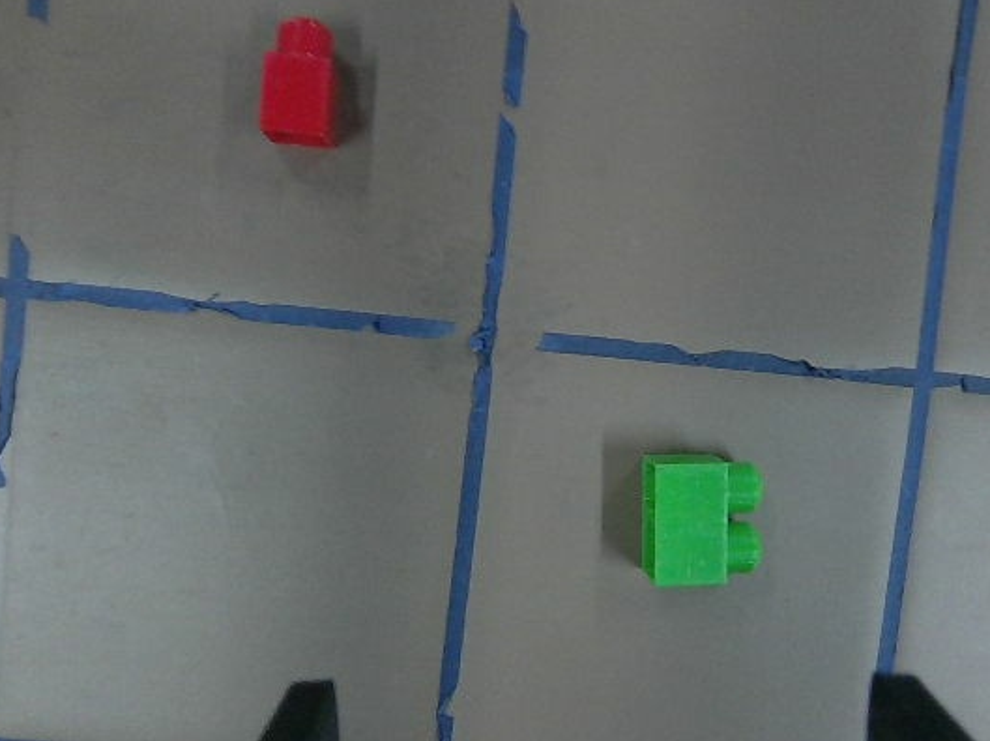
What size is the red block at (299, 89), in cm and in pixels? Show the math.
Real span ≈ 6.0 cm
Edge pixels: (297, 144), (303, 17)
Apparent span = √((303 − 297)² + (144 − 17)²) = 127 px
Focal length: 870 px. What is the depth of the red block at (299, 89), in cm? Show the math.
Distance from the camera = focal length × real span / apparent span = 870 × 6.0 / 127 = 41.1 cm
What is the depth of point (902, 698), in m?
0.133
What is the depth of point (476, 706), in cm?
47.1
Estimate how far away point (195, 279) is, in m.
0.445
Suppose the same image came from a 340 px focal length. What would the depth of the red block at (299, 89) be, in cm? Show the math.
Distance from the camera = focal length × real span / apparent span = 340 × 6.0 / 127 = 16.1 cm
